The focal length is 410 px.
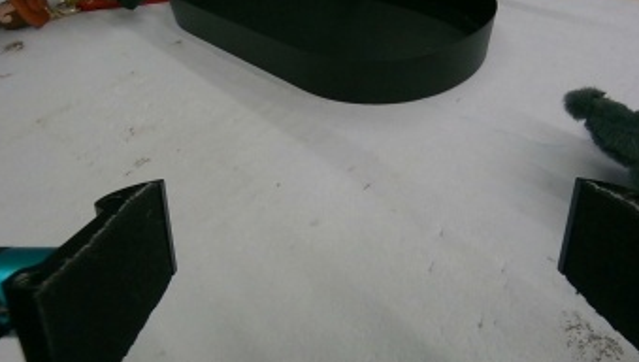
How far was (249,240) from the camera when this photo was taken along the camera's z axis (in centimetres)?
18.4

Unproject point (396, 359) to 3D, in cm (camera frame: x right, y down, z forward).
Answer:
(2.7, 6.2, 14.2)

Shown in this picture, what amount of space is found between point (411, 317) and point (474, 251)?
0.04 metres

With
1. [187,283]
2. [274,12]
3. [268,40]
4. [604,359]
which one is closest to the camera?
[604,359]

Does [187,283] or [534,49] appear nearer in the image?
[187,283]

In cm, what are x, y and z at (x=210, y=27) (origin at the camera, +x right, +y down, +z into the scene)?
(-8.2, -11.5, 30.6)

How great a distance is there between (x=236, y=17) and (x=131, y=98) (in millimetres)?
126

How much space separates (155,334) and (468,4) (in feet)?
0.97

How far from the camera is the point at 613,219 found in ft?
0.25

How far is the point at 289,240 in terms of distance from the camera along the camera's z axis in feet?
0.60

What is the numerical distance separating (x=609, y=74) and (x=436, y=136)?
124 mm

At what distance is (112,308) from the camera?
6.5 cm

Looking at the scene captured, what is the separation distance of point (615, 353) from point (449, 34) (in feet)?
0.75

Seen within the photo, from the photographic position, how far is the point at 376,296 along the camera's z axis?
159mm

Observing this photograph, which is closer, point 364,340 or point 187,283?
point 364,340

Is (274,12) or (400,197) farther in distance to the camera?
(274,12)

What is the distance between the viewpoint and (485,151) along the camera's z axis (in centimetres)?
20.9

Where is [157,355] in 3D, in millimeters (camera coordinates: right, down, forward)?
(-60, 64, 151)

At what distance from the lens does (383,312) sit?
0.15 m

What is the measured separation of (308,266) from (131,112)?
0.17 m

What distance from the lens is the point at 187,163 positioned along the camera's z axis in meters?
0.23

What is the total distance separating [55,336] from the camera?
0.05m

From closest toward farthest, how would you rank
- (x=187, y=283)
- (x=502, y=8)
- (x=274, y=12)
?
1. (x=187, y=283)
2. (x=502, y=8)
3. (x=274, y=12)
